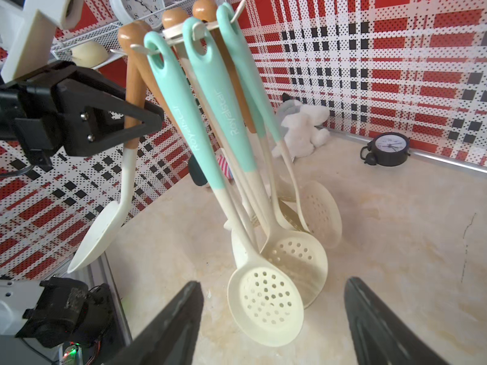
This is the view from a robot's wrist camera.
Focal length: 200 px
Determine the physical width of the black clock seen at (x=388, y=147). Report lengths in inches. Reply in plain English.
The estimated width of the black clock seen at (x=388, y=147) is 5 in.
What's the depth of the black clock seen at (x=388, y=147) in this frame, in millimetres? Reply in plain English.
The black clock seen at (x=388, y=147) is at a depth of 535 mm.
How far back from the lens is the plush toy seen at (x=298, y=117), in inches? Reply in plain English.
The depth of the plush toy seen at (x=298, y=117) is 23 in.
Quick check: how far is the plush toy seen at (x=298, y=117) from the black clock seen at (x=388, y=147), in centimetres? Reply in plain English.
The distance from the plush toy seen at (x=298, y=117) to the black clock seen at (x=388, y=147) is 25 cm.
